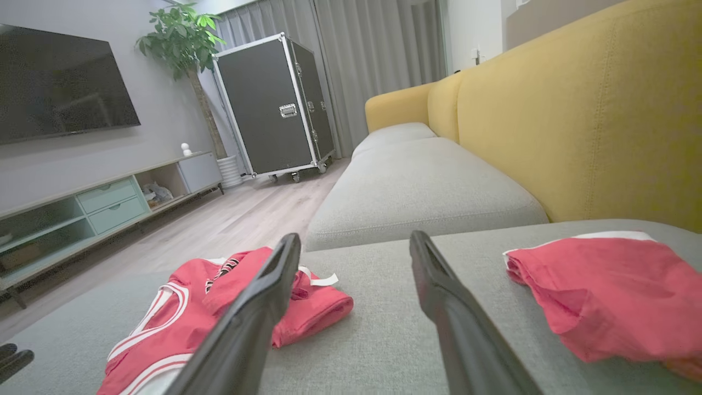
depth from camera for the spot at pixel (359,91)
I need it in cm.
340.6 cm

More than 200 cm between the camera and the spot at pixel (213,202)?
Yes

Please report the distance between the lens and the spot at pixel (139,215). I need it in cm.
205.2 cm

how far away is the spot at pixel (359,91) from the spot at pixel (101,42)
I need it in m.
2.532 m

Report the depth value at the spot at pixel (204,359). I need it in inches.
2.4 in

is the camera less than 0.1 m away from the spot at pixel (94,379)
No

